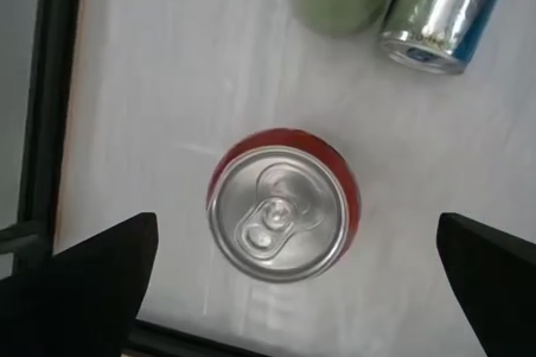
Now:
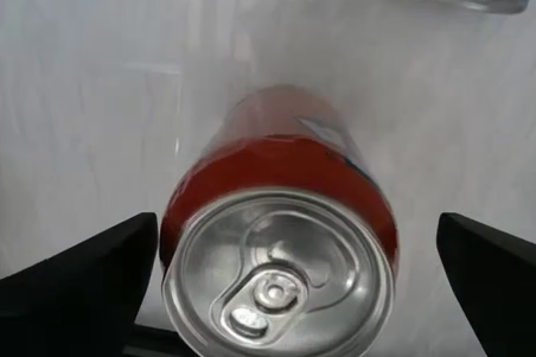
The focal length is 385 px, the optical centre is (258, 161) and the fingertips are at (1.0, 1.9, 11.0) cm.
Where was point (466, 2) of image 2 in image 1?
[427, 68]
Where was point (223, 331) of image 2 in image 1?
[240, 248]
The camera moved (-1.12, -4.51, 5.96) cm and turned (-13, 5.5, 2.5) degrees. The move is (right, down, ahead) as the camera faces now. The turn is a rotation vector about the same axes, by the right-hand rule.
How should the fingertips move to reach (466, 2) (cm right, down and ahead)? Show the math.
Match in image 1: (427, 68)
Lens distortion: small
With the camera's turn undone = (427, 68) rotated by (13, -5.5, -2.5) degrees = (391, -33)
Disparity in x = 391 − 466 = -75 px
Pixels from centre = 391 − 258 = 133 px
Depth = (focal length × move right − pixels from centre × move ahead) ÷ disparity = (385 × (-1.12) − 133 × 5.96) ÷ (-75) = (-431.2 − 792.68) ÷ (-75) = -1223.88 ÷ (-75) = 16.3 cm
Right of the camera = (x − centre x) × depth ÷ focal length = (466 − 258) × 16.3 ÷ 385 = 8.8 cm
Down from the camera = (y − centre y) × depth ÷ focal length = (2 − 161) × 16.3 ÷ 385 = -6.7 cm
Offset = (right, down, depth) − fingertips = (8.8, -6.7, 16.3) − (1.0, 1.9, 11.0) = (7.8, -8.6, 5.3) cm
Between the fingers? no
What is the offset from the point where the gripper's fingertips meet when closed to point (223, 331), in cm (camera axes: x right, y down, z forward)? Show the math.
Match in image 1: (240, 248)
Lens distortion: small
With the camera's turn undone = (240, 248) rotated by (13, -5.5, -2.5) degrees = (205, 161)
Disparity in y = 161 − 331 = -170 px
Pixels from centre = 161 − 161 = 0 px
Depth = (focal length × move down − pixels from centre × move ahead) ÷ disparity = (385 × (-4.51) − 0 × 5.96) ÷ (-170) = (-1736.35 − 0) ÷ (-170) = -1736.35 ÷ (-170) = 10.2 cm
Right of the camera = (x − centre x) × depth ÷ focal length = (223 − 258) × 10.2 ÷ 385 = -0.9 cm
Down from the camera = (y − centre y) × depth ÷ focal length = (331 − 161) × 10.2 ÷ 385 = 4.5 cm
Offset = (right, down, depth) − fingertips = (-0.9, 4.5, 10.2) − (1.0, 1.9, 11.0) = (-1.9, 2.6, -0.8) cm
Between the fingers? no
